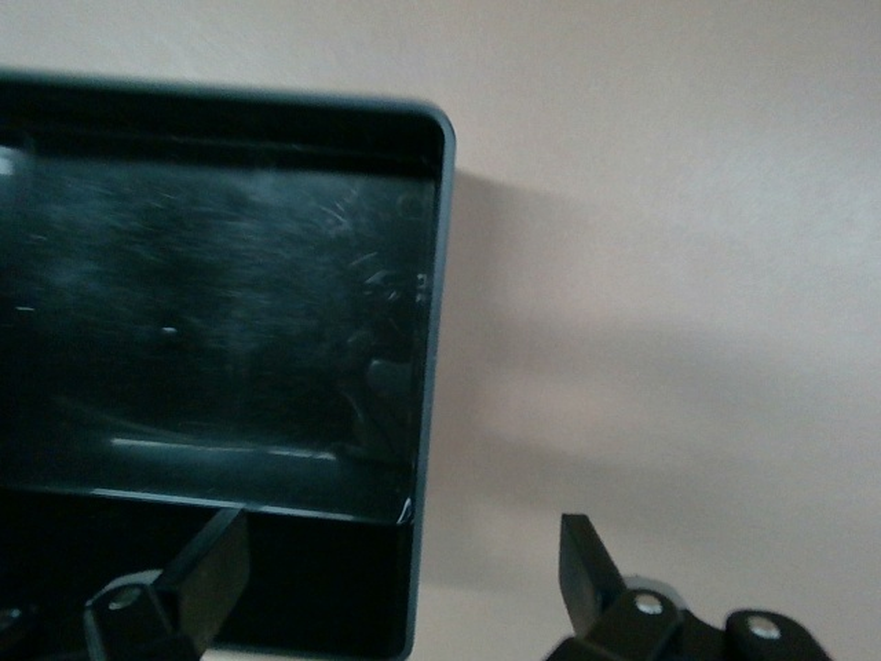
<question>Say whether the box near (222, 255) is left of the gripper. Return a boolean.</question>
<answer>True</answer>
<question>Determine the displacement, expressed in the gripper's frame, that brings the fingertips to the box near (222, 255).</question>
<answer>Left by 11.5 cm, up by 8.7 cm, forward by 15.3 cm</answer>
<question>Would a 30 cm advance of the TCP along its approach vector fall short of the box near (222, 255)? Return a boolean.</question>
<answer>False</answer>
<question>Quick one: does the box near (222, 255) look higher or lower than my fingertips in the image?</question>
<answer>Higher</answer>
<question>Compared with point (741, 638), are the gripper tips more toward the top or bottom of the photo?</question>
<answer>Top</answer>
